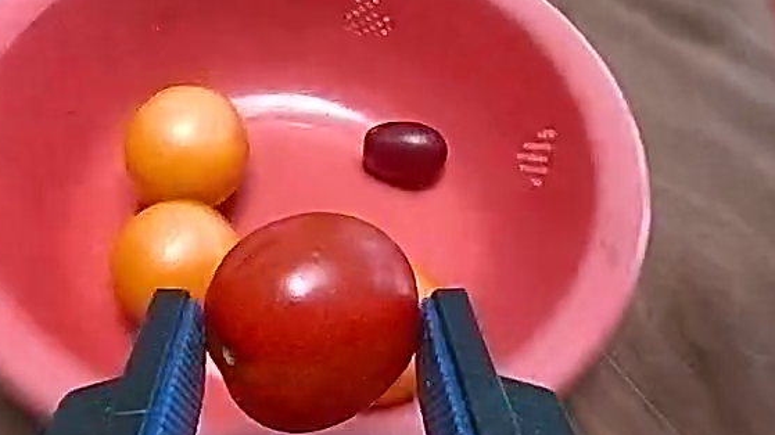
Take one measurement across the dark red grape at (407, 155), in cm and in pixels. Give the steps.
True span ≈ 2.7 cm
Opposite edges: (363, 147), (445, 163)
Apparent span = sqrt((445 - 363)^2 + (163 - 147)^2) = 84 px
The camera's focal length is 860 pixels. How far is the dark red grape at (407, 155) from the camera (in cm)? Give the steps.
Distance from the camera = focal length * true span / apparent span = 860 * 2.7 / 84 = 27.6 cm
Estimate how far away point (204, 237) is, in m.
0.228
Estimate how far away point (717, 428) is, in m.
0.225
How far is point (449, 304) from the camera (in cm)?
11.5
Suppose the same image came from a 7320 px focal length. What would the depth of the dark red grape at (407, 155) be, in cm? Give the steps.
Distance from the camera = focal length * true span / apparent span = 7320 * 2.7 / 84 = 235.3 cm
